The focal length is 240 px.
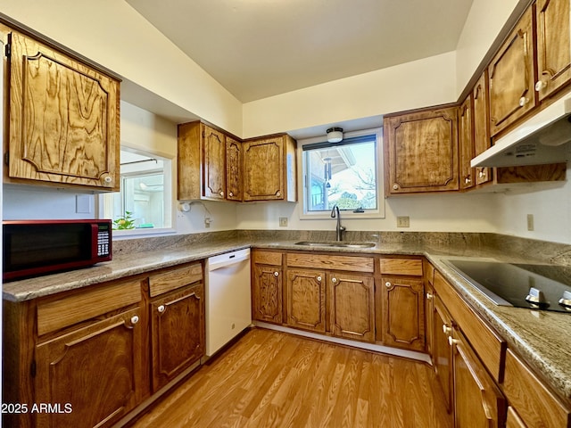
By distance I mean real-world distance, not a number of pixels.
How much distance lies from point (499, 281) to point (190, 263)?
1747 millimetres

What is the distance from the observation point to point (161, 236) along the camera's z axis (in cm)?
205

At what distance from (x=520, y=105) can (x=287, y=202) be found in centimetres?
205

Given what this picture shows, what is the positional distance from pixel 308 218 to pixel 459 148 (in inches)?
60.0

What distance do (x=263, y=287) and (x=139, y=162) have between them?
76.8 inches

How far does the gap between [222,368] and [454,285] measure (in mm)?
1677

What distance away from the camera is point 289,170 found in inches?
102

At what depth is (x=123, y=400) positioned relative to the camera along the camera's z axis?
125 cm

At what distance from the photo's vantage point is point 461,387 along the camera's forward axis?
1.00 m

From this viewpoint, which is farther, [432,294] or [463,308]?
[432,294]

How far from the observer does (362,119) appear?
2.23 m

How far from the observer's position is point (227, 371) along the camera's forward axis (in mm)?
1764

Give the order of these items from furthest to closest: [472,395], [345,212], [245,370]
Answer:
1. [345,212]
2. [245,370]
3. [472,395]

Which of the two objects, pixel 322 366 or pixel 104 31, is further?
pixel 322 366

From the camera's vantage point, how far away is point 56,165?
120 centimetres

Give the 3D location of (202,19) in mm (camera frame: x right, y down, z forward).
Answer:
(-576, -1347, 1628)

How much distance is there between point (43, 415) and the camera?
0.97 m

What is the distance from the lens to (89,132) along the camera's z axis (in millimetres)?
1339

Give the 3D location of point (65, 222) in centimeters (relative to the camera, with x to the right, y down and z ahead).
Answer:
(-112, 4, 120)

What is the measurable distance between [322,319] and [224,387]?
3.11ft

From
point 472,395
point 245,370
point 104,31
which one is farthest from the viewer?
point 245,370

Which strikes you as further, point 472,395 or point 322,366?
point 322,366

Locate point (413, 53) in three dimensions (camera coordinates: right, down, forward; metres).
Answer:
(1.07, -1.34, 1.97)
